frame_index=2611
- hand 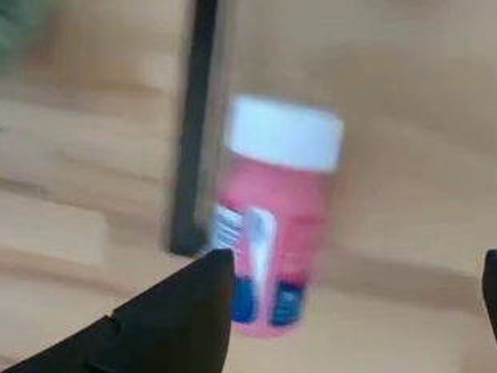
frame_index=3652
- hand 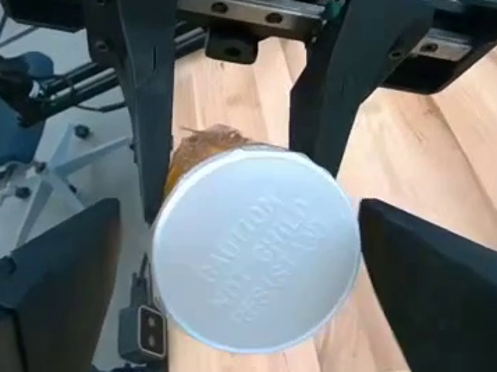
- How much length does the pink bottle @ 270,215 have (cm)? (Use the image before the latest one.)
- About 7.9 centimeters, I think.
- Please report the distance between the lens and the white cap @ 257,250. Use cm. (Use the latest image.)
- Roughly 9.7 centimeters.
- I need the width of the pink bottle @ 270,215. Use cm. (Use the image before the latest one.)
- Probably around 3.7 centimeters.
